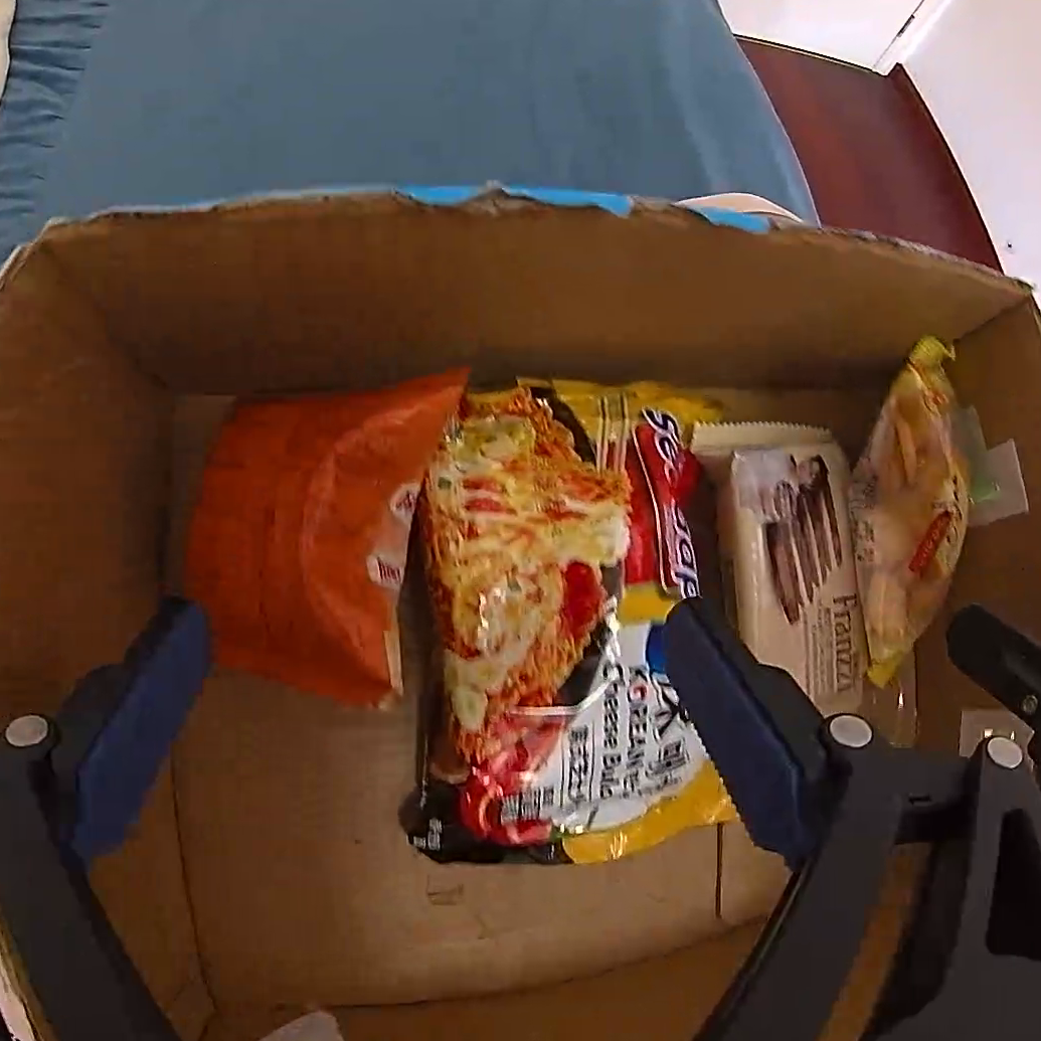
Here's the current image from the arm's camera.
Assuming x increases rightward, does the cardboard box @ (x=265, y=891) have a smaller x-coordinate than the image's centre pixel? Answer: yes
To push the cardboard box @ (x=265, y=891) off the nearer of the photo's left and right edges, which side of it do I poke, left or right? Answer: right
